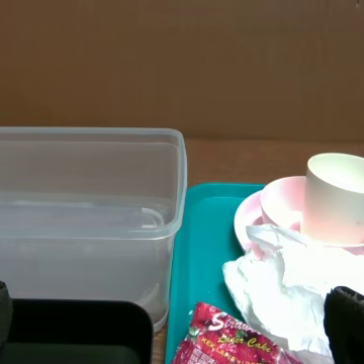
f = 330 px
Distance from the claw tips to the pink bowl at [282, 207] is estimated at 323 millimetres.
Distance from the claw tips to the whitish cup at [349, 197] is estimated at 240 millimetres.
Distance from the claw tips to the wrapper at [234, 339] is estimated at 169 millimetres.
